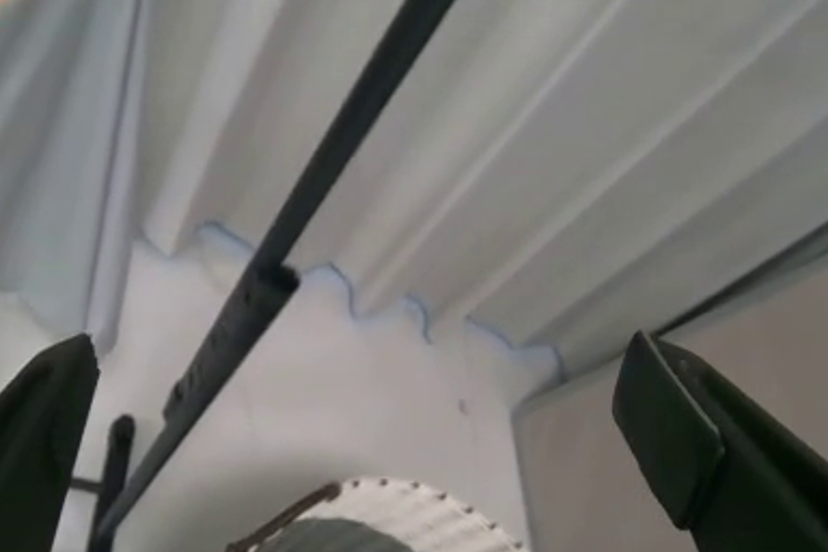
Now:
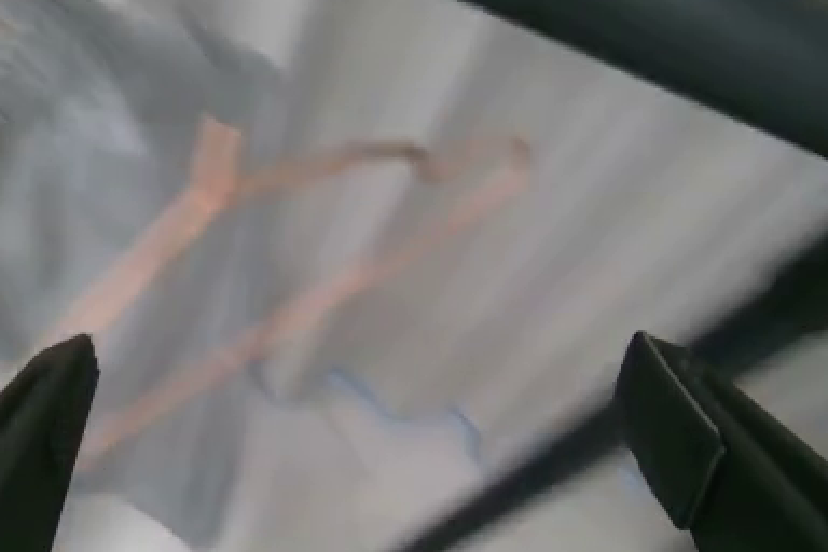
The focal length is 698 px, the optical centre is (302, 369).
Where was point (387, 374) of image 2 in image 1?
[264, 226]
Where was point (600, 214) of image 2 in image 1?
[455, 41]
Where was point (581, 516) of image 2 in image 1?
[446, 363]
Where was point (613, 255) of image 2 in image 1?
[467, 86]
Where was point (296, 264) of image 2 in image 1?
[172, 100]
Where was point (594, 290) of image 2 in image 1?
[451, 124]
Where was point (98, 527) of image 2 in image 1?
out of view
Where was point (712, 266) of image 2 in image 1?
[551, 94]
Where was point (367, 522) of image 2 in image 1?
[251, 367]
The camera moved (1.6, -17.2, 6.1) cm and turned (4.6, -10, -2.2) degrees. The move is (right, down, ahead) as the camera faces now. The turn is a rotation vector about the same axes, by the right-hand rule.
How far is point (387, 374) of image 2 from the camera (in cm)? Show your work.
In image 1: (264, 226)
Lens distortion: small
Without the rotation = (264, 226) rotated by (-4.6, 10, 2.2) degrees = (390, 284)
Parallax in y = 284 - 374 = -90 px
Pixels from centre = 284 - 369 = -85 px
Depth = (focal length · move down - pixels from centre · move ahead) / parallax = (698 · (-17.2) - (-85) · 6.1) / (-90) = (-12005.6 - (-518.5)) / (-90) = -11487.1 / (-90) = 127.6 cm
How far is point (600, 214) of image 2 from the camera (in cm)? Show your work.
In image 1: (455, 41)
Lens distortion: small
Without the rotation = (455, 41) rotated by (-4.6, 10, 2.2) degrees = (593, 99)
Parallax in y = 99 - 214 = -115 px
Pixels from centre = 99 - 369 = -270 px
Depth = (focal length · move down - pixels from centre · move ahead) / parallax = (698 · (-17.2) - (-270) · 6.1) / (-115) = (-12005.6 - (-1647)) / (-115) = -10358.6 / (-115) = 90.1 cm
